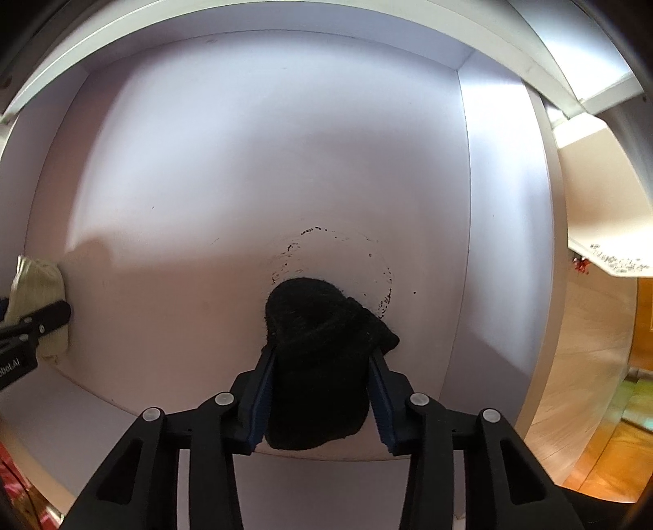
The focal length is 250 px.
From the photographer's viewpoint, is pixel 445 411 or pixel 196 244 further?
pixel 196 244

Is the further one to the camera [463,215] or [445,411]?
[463,215]

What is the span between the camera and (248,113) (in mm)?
121

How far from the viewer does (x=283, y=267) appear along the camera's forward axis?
0.414 ft

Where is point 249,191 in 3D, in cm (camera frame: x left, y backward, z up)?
(3.7, -12.4, 4.8)

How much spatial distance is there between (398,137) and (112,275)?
0.651ft

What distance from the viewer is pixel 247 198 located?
0.406 feet

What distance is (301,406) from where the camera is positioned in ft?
0.356

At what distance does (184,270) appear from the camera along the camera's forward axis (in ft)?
0.408

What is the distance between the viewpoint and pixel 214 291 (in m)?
0.126

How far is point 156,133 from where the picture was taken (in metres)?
0.120

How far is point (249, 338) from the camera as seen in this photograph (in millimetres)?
128

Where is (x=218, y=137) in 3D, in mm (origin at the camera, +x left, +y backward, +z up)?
(60, -121, 86)

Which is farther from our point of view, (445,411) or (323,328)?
(323,328)

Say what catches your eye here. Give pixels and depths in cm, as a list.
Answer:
- white drawer [285, 142]: 12.3 cm
- black sock [318, 362]: 10.9 cm

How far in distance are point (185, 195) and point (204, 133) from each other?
0.042 meters

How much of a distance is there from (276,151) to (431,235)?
3.85 inches

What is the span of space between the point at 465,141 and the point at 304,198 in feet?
0.382
